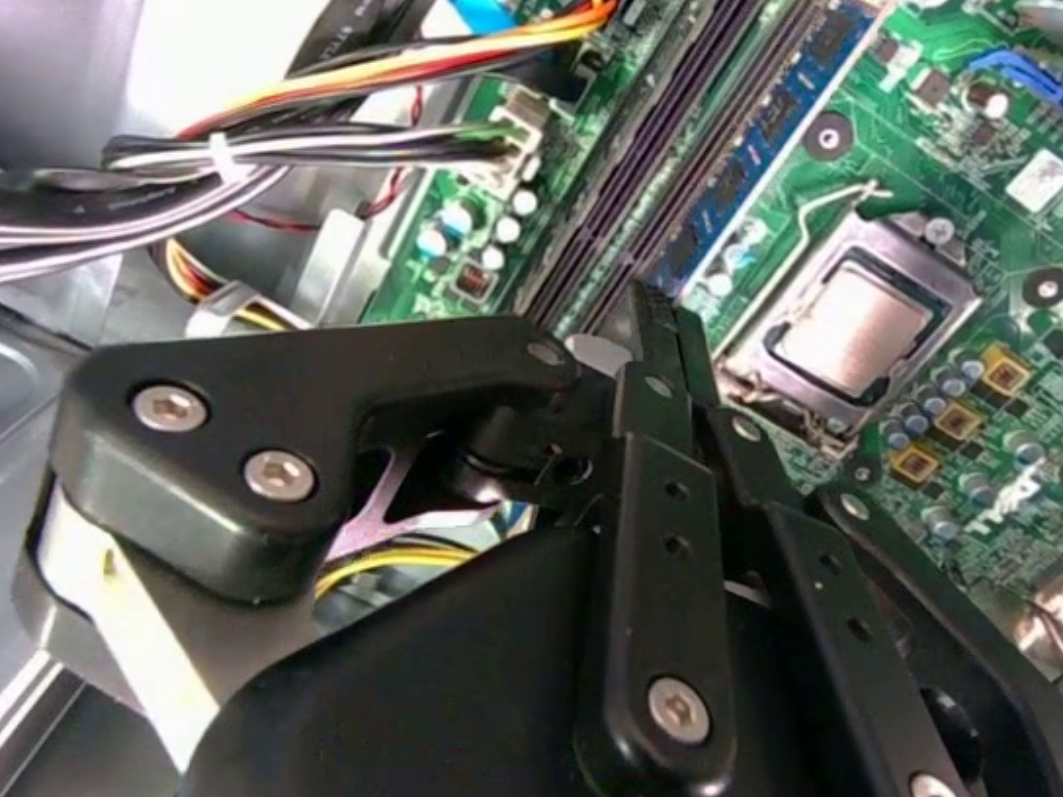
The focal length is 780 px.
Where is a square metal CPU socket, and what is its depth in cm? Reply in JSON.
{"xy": [841, 333], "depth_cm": 21.2}
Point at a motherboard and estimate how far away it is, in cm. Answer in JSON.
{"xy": [923, 188], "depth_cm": 19.6}
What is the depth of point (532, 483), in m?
0.114
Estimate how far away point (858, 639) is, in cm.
8.5
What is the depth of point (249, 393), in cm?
8.2
